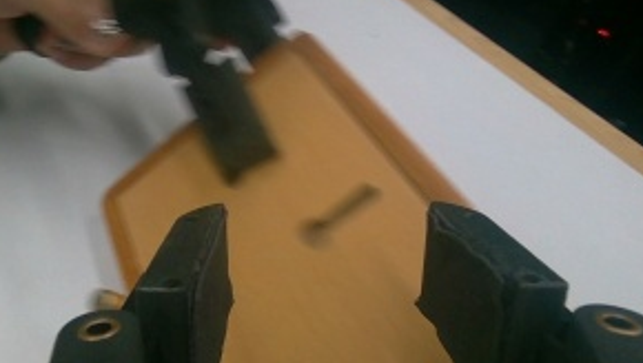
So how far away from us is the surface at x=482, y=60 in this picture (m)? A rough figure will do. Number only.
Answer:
0.47
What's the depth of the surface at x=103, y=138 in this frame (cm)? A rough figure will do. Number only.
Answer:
26
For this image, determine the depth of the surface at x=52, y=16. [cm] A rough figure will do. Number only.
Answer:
20
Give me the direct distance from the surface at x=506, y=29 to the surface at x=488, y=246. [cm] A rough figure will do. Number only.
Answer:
168
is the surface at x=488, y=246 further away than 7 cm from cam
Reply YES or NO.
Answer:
YES.
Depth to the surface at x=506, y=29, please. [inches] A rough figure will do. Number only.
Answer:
63
